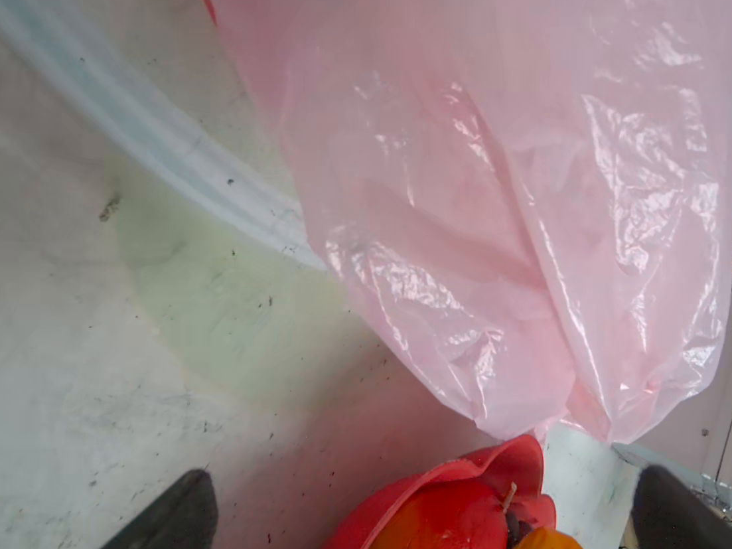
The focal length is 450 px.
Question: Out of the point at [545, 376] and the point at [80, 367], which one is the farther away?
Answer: point at [545, 376]

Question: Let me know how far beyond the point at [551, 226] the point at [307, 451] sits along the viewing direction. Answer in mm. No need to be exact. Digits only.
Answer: 55

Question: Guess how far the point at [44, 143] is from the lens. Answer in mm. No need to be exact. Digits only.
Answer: 121

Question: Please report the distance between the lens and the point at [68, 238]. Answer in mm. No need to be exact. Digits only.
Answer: 130

